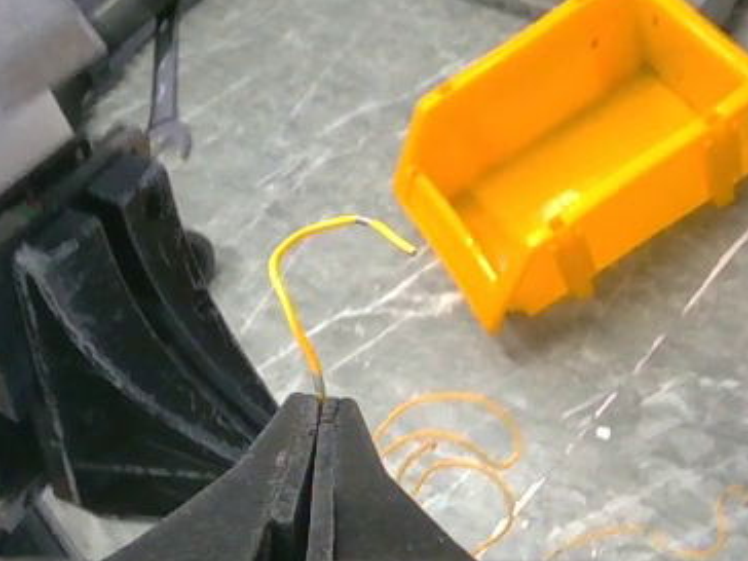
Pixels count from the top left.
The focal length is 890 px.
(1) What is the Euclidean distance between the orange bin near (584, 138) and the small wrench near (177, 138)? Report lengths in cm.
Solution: 30.9 cm
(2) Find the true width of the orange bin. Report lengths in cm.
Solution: 13.0 cm
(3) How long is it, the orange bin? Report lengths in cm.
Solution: 18.4 cm
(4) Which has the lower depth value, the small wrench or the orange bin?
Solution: the orange bin
